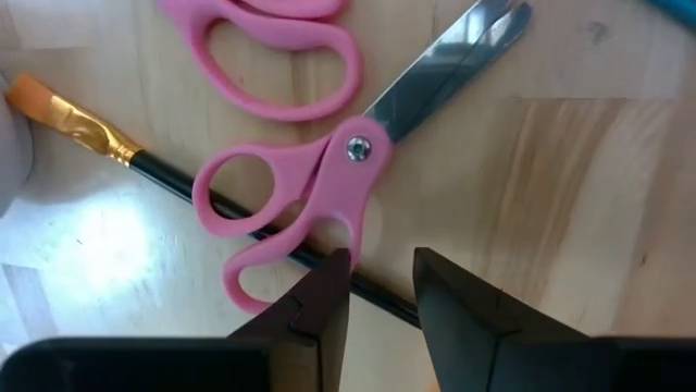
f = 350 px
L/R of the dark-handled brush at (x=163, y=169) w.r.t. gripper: Left.
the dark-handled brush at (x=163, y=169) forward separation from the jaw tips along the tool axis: 1.0 in.
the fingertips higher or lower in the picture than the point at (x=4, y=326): Higher.
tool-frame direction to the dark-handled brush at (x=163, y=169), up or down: Up.
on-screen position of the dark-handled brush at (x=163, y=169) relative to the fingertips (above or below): Above.
